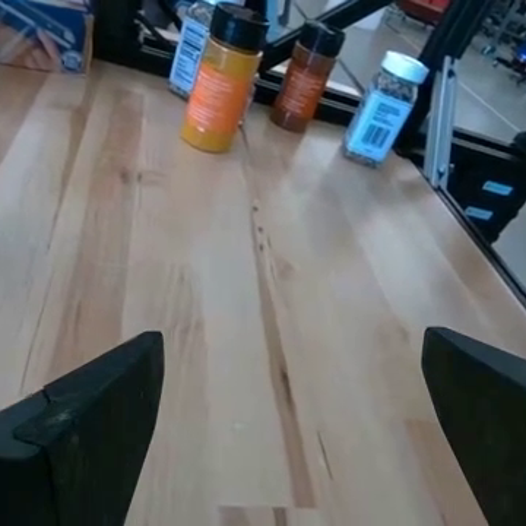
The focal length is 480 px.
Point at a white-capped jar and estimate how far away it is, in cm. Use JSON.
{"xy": [379, 110], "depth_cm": 46.6}
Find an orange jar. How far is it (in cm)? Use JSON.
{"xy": [218, 81], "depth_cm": 37.9}
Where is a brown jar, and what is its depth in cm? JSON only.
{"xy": [306, 78], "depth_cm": 48.0}
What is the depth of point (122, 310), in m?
0.25
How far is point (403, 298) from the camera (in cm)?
33.9
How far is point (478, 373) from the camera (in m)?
0.08
